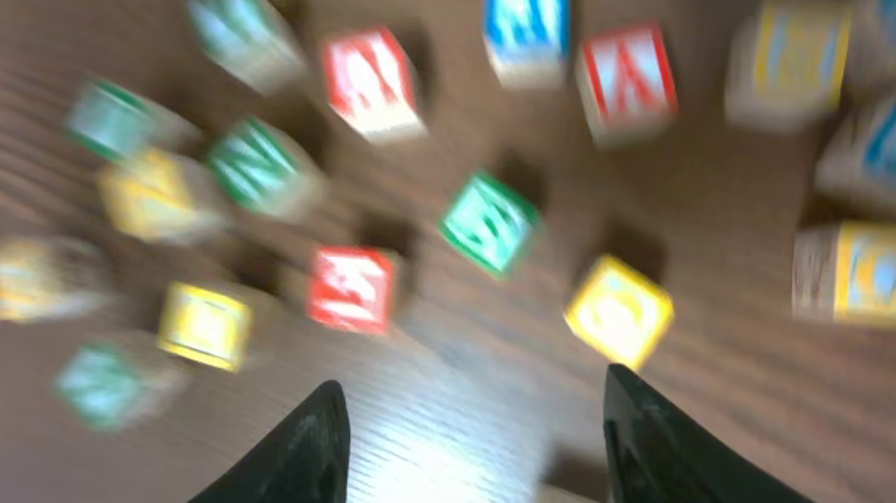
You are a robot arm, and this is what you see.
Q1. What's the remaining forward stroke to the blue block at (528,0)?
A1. 14.2 cm

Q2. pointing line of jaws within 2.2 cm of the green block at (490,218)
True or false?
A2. true

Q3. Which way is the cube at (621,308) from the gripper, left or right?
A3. right

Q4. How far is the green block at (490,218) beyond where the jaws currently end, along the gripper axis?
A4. 10.3 cm

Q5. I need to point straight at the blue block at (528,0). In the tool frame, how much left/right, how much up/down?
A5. 2.6 cm right; 7.6 cm up

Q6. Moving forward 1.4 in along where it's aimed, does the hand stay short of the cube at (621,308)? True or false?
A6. true

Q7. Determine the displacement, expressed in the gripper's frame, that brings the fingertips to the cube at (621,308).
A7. 5.9 cm right; 2.8 cm down; 8.1 cm forward

